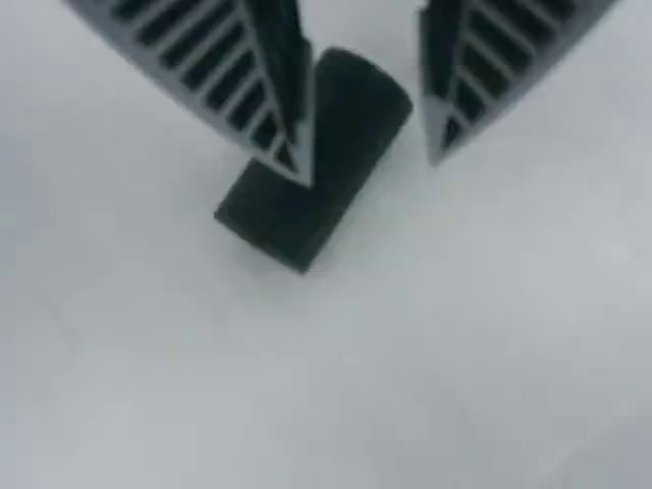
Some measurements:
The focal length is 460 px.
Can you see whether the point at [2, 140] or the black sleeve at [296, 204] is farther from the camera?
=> The point at [2, 140]
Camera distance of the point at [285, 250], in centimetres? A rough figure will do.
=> 14 centimetres
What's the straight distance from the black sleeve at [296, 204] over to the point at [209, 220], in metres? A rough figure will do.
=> 0.05 metres
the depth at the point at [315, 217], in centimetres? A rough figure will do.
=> 14 centimetres
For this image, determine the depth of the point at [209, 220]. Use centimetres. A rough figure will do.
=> 17 centimetres
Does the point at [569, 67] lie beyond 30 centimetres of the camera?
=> No
